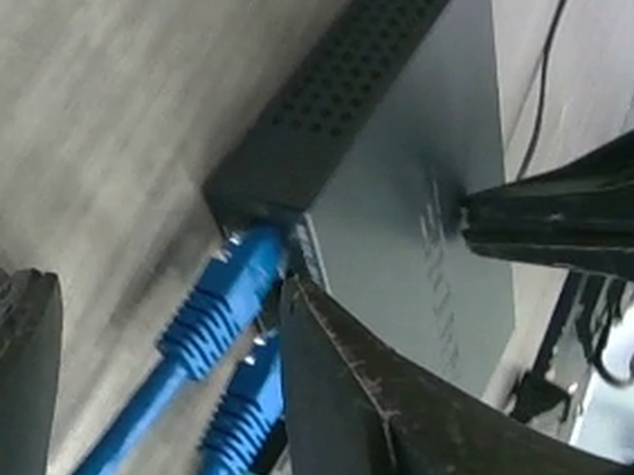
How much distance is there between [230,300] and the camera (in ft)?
0.578

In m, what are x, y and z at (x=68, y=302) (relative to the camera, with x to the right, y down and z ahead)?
(-0.046, 0.012, 0.159)

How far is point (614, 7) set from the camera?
18.94 inches

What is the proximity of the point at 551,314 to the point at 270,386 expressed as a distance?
34.5 cm

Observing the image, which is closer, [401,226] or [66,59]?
[66,59]

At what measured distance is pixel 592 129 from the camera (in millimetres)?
498

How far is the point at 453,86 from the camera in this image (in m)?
0.233

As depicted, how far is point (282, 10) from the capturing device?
0.199 meters

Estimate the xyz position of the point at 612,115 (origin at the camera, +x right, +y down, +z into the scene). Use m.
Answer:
(0.169, -0.071, 0.537)

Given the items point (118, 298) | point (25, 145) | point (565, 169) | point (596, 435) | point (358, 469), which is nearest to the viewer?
point (358, 469)

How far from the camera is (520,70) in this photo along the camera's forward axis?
0.364 m

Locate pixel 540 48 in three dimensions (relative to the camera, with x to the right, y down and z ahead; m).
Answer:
(0.092, -0.079, 0.382)

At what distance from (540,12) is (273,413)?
0.777ft

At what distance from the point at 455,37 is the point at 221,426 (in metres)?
0.112

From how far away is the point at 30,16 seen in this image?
5.30 inches

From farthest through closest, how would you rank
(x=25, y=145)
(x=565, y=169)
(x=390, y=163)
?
(x=565, y=169) > (x=390, y=163) > (x=25, y=145)

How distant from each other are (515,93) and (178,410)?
8.66 inches

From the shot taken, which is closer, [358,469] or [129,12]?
[358,469]

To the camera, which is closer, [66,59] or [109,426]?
[66,59]

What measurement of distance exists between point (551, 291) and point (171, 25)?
37.4cm

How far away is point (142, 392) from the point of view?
167 mm

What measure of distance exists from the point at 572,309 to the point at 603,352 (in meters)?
0.095

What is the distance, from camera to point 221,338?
0.177 meters
